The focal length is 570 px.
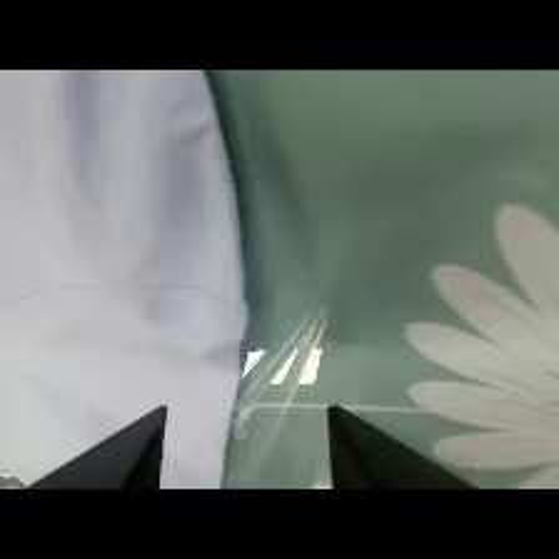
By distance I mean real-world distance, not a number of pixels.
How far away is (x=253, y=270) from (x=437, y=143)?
0.233 feet

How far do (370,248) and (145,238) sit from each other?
8.3 centimetres

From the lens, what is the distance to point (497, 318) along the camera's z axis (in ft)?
0.486

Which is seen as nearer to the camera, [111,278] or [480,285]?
[480,285]

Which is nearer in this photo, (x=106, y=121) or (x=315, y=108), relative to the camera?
(x=315, y=108)

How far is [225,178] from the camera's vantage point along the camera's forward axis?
171 mm

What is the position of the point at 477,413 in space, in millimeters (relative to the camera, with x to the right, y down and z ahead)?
(68, 30, 166)

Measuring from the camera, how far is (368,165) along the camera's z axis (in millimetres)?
146

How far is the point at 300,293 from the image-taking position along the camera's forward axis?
0.179 metres

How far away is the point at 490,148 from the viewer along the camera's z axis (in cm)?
12.9

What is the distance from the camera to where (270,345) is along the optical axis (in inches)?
7.82

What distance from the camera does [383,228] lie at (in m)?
0.152

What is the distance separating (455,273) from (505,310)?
15mm

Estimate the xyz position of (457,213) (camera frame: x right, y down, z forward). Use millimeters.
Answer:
(53, -24, 140)

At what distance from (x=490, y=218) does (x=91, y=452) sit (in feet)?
0.384

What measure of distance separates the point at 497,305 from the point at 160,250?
11.1cm

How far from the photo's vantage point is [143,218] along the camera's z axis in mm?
198

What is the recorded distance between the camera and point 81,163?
0.653ft

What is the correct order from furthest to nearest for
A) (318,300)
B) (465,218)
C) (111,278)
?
(111,278)
(318,300)
(465,218)

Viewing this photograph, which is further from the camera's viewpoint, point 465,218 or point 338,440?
point 338,440

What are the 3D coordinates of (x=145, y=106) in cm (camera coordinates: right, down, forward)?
(-2.9, -6.2, 17.2)

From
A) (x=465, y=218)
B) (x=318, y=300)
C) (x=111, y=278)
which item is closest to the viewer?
(x=465, y=218)

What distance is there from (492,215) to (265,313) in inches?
3.11
